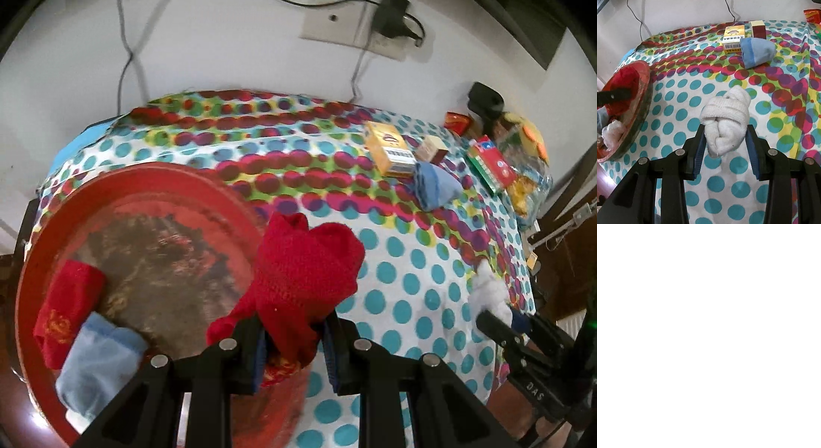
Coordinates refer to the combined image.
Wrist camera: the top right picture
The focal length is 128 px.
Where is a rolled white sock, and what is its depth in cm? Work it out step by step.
Position in the image: (726, 116)
Endpoints: (705, 127), (749, 116)
Size in the image = sqrt((749 - 705)^2 + (127 - 116)^2) = 45 px
True size ≈ 4.0 cm
Depth = focal length * true size / size in the image = 128 * 4.0 / 45 = 11.4 cm
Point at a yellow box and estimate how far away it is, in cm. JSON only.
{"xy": [733, 39], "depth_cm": 26.3}
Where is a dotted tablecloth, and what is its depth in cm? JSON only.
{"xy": [788, 112], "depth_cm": 17.3}
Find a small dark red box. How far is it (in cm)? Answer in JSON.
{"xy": [758, 30], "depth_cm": 22.9}
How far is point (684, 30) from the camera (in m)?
0.401
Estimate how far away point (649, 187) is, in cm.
4.7
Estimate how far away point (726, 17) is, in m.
0.367
